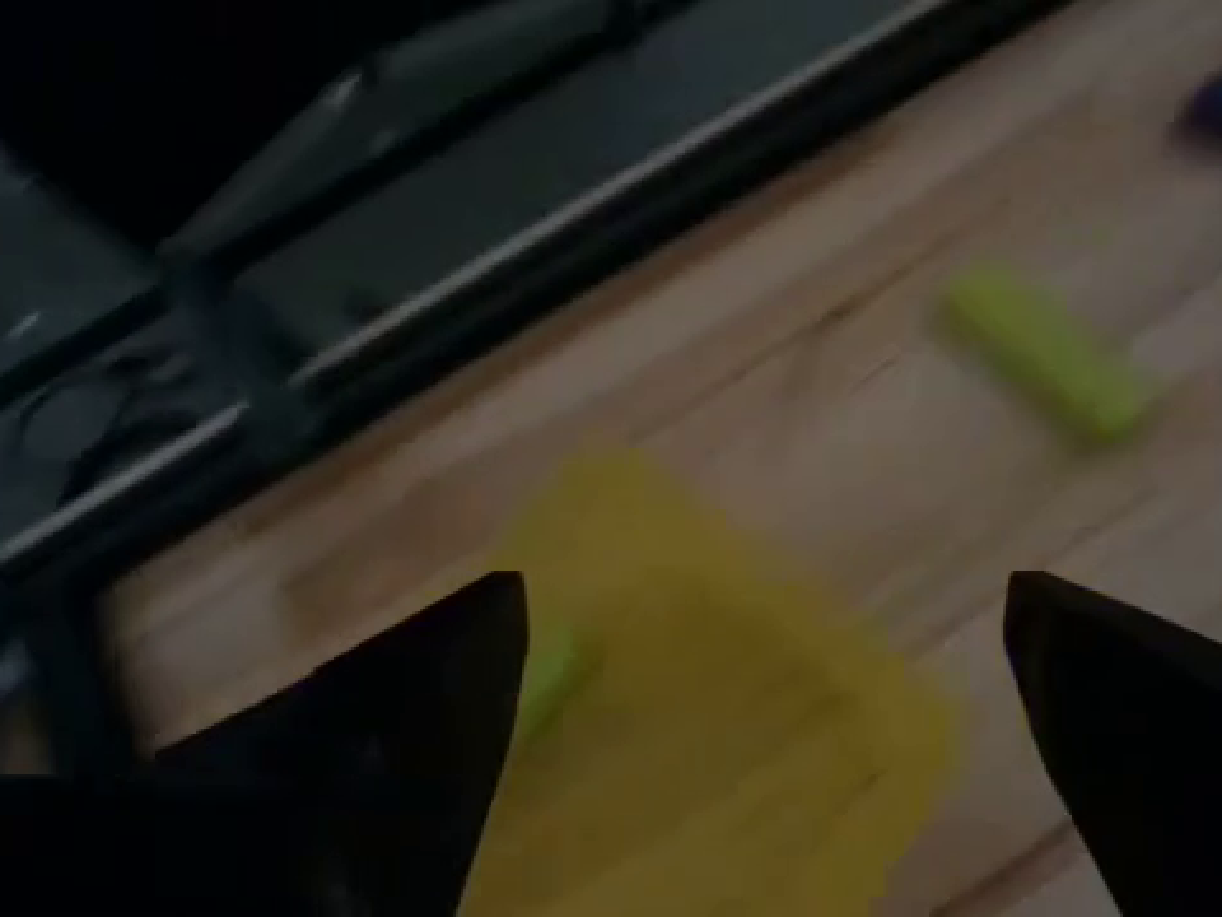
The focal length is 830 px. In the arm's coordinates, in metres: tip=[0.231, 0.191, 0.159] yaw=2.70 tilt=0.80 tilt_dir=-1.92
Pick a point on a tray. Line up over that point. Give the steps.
Tray: at (711, 739)
Going straight down, the gripper lands at: (773, 748)
Offset right in the picture ≈ -0.019 m
Offset up in the picture ≈ 0.003 m
Picture right, in the arm's axes = (cos(yaw), sin(yaw)) = (cos(2.70), sin(2.70)) = (-0.904, 0.427)
Picture up, in the arm's axes = (-sin(yaw), cos(yaw)) = (-0.427, -0.904)
Move = offset right · picture right + offset up · picture up = -0.019 · (-0.904, 0.427) + 0.003 · (-0.427, -0.904) = (0.016, -0.011) m
New position = tip + move = (0.231, 0.191) + (0.016, -0.011) = (0.247, 0.180) m
Length of the move = √(0.016² + (-0.011)²) = 0.019 m
Lined up to begin with (within 0.02 m)? 0.019 < 0.02, so yes
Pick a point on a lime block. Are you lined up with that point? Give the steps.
Lime block: at (543, 686)
Going straight down, the gripper lands at: (773, 748)
Offset right in the picture ≈ -0.069 m
Offset up in the picture ≈ 0.017 m
Picture right, in the arm's axes = (cos(yaw), sin(yaw)) = (cos(2.70), sin(2.70)) = (-0.904, 0.427)
Picture up, in the arm's axes = (-sin(yaw), cos(yaw)) = (-0.427, -0.904)
Move = offset right · picture right + offset up · picture up = -0.069 · (-0.904, 0.427) + 0.017 · (-0.427, -0.904) = (0.055, -0.045) m
New position = tip + move = (0.231, 0.191) + (0.055, -0.045) = (0.286, 0.146) m
Length of the move = √(0.055² + (-0.045)²) = 0.071 m
Lined up (within 0.02 m)? 0.071 ≥ 0.02, so no
